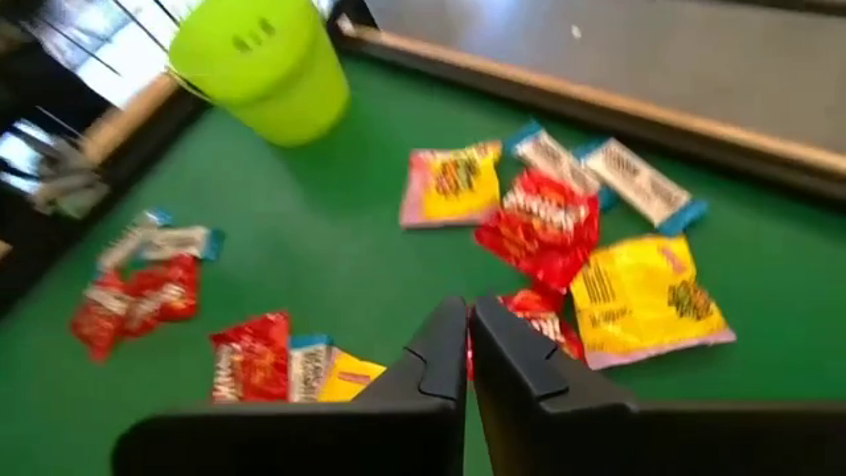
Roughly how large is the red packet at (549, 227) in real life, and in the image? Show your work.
Real span ~ 7.2 cm
Endpoints: (504, 198), (588, 253)
Span in the image = sqrt((588 - 504)**2 + (253 - 198)**2) = 100 px
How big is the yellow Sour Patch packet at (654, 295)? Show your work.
Real span ~ 7.1 cm
Endpoints: (577, 312), (698, 286)
Span in the image = sqrt((698 - 577)**2 + (312 - 286)**2) = 124 px
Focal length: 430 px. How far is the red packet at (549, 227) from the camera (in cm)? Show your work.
Distance from the camera = focal length * real span / span in the image = 430 * 7.2 / 100 = 31.0 cm
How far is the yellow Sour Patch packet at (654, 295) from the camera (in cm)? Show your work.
Distance from the camera = focal length * real span / span in the image = 430 * 7.1 / 124 = 24.6 cm
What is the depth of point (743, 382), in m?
0.232
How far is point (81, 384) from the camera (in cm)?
38.4
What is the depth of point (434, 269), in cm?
32.6
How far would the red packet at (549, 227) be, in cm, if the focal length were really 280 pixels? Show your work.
Distance from the camera = focal length * real span / span in the image = 280 * 7.2 / 100 = 20.2 cm
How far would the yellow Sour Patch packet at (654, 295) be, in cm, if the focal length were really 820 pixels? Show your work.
Distance from the camera = focal length * real span / span in the image = 820 * 7.1 / 124 = 47.0 cm
